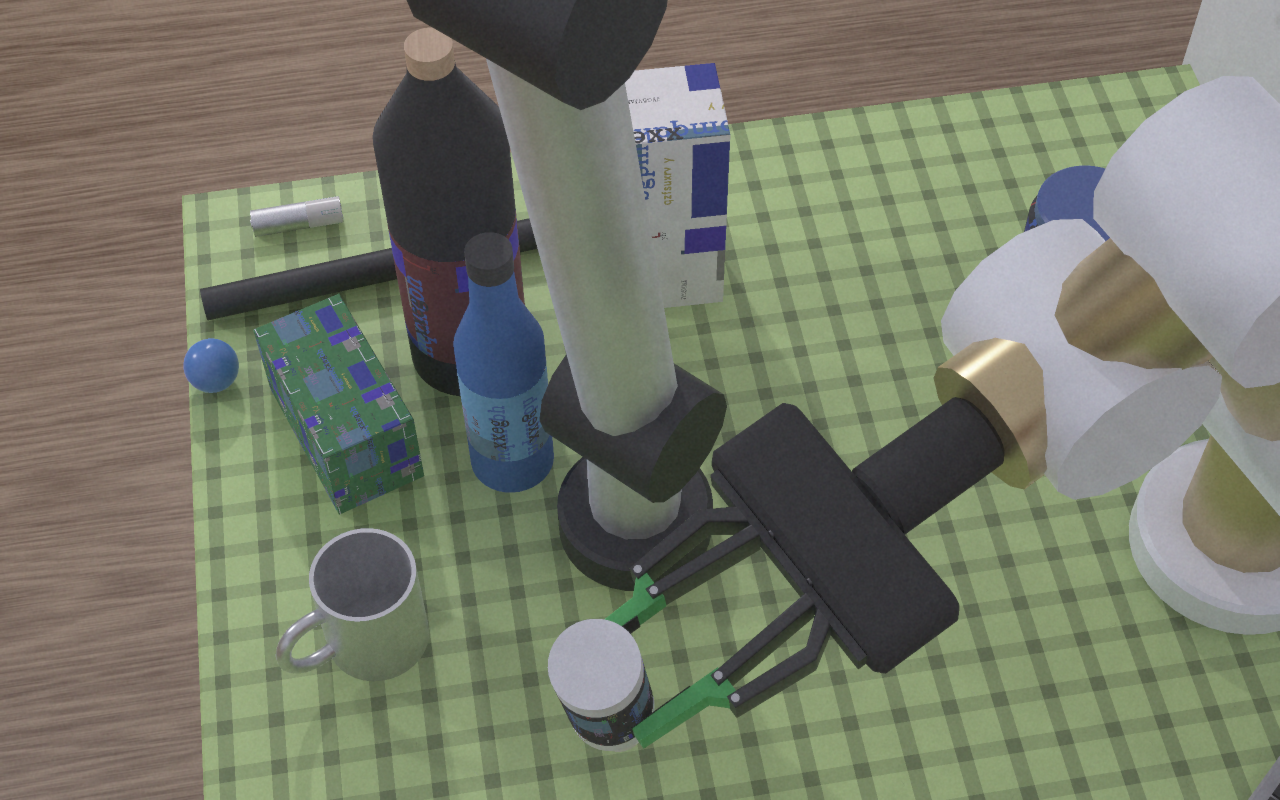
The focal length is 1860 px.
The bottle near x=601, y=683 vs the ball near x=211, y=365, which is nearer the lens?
the bottle
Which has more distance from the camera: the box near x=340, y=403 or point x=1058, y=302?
the box near x=340, y=403
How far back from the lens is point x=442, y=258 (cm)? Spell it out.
one hundred twenty-four centimetres
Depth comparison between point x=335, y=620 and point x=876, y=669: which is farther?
point x=335, y=620
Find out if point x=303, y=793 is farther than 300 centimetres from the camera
nope
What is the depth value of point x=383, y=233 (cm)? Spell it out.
one hundred forty-seven centimetres
